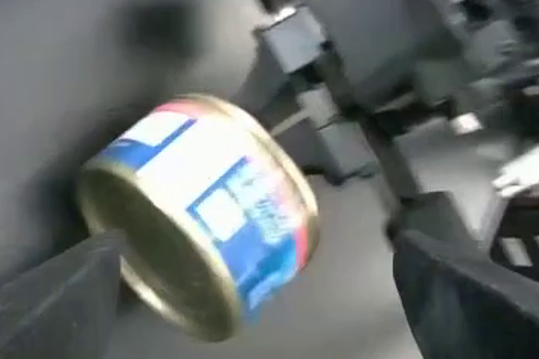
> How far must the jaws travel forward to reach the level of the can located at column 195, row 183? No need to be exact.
Approximately 4 centimetres.
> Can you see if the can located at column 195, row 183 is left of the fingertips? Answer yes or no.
Yes.
